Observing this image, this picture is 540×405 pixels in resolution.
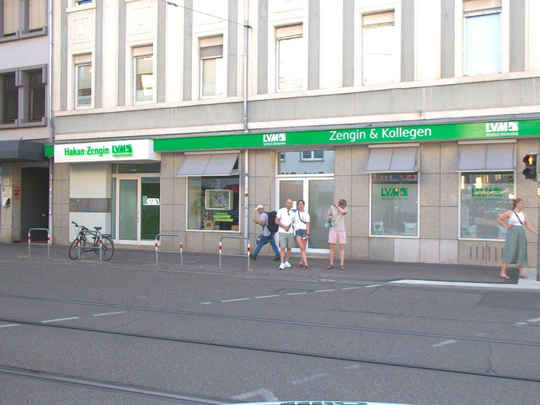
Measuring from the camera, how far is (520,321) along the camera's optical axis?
7765mm

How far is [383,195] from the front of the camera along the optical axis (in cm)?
1574

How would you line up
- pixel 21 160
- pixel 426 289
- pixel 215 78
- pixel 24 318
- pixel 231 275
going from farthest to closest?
pixel 21 160
pixel 215 78
pixel 231 275
pixel 426 289
pixel 24 318

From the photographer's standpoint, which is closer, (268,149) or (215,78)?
(268,149)

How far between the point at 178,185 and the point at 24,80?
8.66 metres

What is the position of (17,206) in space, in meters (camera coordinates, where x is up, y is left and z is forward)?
(-0.13, 10.33, 22.83)

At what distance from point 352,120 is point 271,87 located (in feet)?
9.89

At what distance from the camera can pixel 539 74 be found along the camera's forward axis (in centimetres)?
1382

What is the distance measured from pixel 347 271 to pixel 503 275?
381 cm

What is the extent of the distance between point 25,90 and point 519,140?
18.6 meters

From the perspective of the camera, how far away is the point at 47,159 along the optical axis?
836 inches

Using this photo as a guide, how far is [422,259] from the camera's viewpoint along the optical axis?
49.8ft

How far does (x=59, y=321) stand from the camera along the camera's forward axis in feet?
25.8

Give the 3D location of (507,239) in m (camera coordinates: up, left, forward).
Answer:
(-0.81, -5.45, 12.28)

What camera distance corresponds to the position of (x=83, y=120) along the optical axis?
21.1 meters

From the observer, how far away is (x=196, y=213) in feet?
62.0

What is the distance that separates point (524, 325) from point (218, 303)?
481 cm

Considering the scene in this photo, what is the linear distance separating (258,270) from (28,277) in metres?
5.61

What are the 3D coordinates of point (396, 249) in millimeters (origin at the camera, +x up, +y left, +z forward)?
(-1287, -3625, 15514)

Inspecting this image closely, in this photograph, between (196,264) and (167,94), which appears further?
(167,94)

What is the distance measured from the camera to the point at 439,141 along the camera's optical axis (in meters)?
14.6

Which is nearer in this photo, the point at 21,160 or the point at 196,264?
the point at 196,264

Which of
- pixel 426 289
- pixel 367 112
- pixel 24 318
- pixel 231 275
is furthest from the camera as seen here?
pixel 367 112
